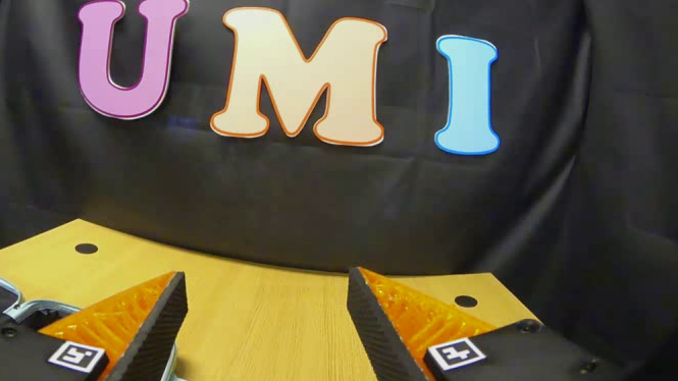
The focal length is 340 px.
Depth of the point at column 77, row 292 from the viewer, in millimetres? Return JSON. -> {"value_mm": 437}
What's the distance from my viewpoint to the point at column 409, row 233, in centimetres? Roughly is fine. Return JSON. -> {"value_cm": 78}
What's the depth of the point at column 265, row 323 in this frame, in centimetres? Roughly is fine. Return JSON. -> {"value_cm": 55}
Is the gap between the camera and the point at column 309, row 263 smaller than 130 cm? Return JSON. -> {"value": true}
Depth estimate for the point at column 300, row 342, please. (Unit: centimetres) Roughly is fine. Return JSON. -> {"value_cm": 52}
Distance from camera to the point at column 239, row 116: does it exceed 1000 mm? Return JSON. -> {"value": false}
